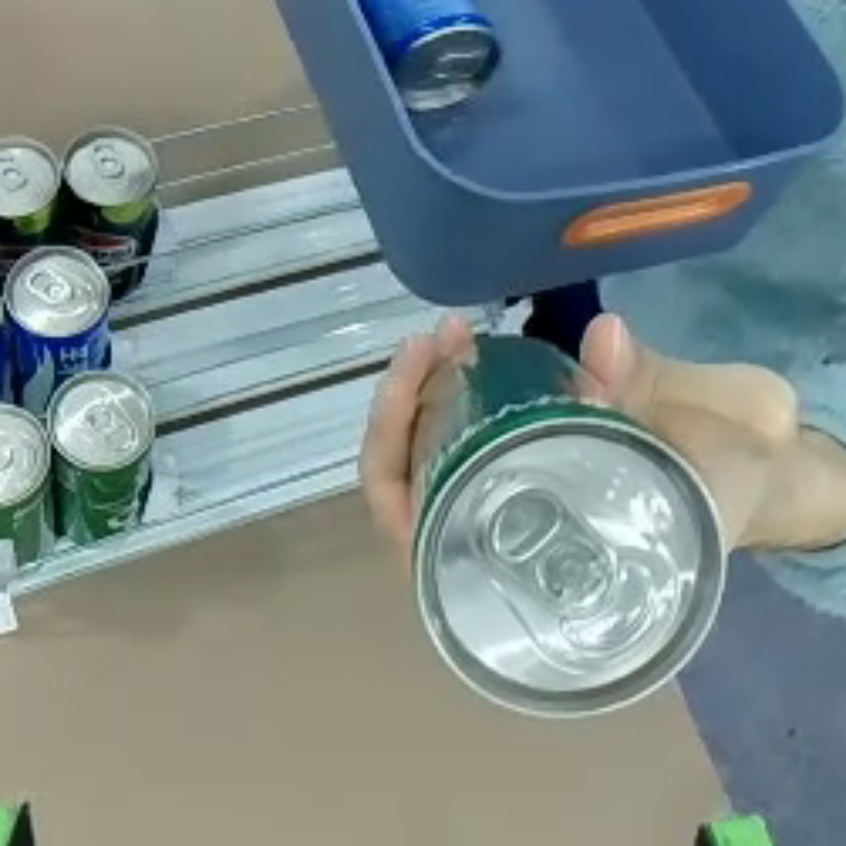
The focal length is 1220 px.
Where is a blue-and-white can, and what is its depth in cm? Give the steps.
Pixel: (55, 288)
Opposite edges: (15, 331), (109, 331)
Size in the image = 109 - 15 = 94 px
Actual size ≈ 4.7 cm
Depth = focal length · actual size / size in the image = 1220 · 4.7 / 94 = 61.0 cm
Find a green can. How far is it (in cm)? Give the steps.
Pixel: (99, 419)
Opposite edges: (55, 456), (149, 456)
Size in the image = 149 - 55 = 94 px
Actual size ≈ 4.5 cm
Depth = focal length · actual size / size in the image = 1220 · 4.5 / 94 = 58.4 cm
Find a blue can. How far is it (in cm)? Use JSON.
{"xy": [436, 42], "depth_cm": 47.8}
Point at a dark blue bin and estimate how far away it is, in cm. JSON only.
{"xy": [662, 85], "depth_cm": 55.4}
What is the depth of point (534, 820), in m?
0.684
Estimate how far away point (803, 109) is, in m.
0.492
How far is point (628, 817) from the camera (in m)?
0.696
